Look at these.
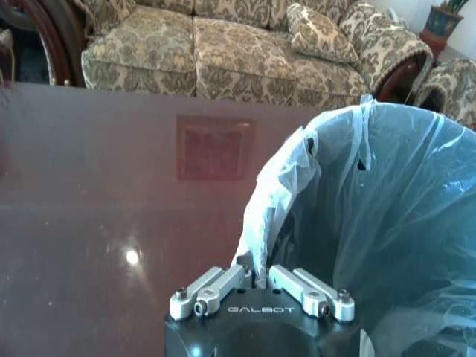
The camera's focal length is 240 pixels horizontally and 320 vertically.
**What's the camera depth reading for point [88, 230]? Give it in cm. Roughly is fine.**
Around 51 cm.

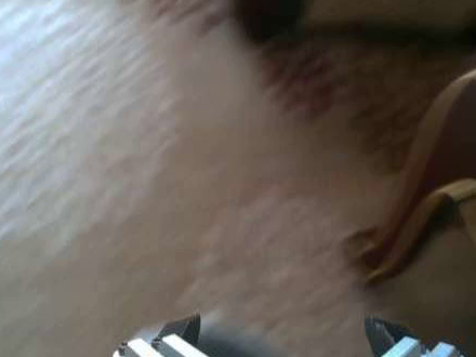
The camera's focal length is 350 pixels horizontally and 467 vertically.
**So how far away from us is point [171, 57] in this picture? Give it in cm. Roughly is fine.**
Around 81 cm.

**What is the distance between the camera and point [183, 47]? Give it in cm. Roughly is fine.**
Around 83 cm.

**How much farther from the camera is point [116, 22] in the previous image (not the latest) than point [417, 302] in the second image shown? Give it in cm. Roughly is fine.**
57 cm.

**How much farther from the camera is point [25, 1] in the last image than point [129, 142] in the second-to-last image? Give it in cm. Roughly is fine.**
13 cm.

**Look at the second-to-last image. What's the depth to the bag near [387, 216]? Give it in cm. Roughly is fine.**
Around 27 cm.

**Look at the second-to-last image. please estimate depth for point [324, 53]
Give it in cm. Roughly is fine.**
Around 149 cm.

